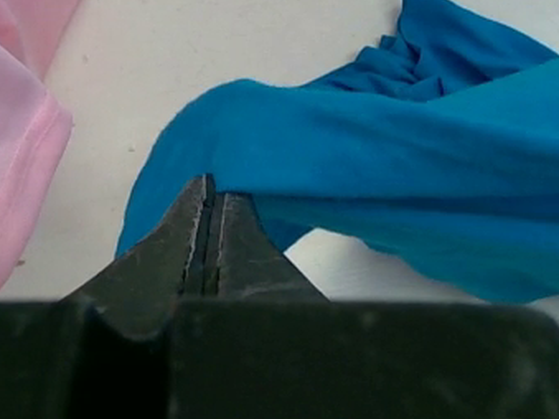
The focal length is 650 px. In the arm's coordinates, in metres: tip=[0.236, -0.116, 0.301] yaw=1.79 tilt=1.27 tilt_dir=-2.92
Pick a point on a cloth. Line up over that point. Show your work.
Cloth: pixel (462, 159)
Going straight down, the gripper lands at: (243, 315)
Error right in the image ~ 0.060 m
Error up in the image ~ 0.011 m
Image right, in the arm's axes = (cos(yaw), sin(yaw)) = (cos(1.79), sin(1.79)) = (-0.217, 0.976)
Image up, in the arm's axes = (-sin(yaw), cos(yaw)) = (-0.976, -0.217)
Move = error right * image right + error up * image up = 0.060 * (-0.217, 0.976) + 0.011 * (-0.976, -0.217) = (-0.024, 0.056) m
New position = tip + move = (0.236, -0.116) + (-0.024, 0.056) = (0.212, -0.060) m
Length of the move = sqrt((-0.024)**2 + 0.056**2) = 0.061 m
Lined up before moving (within 0.02 m)? 0.061 >= 0.02, so no
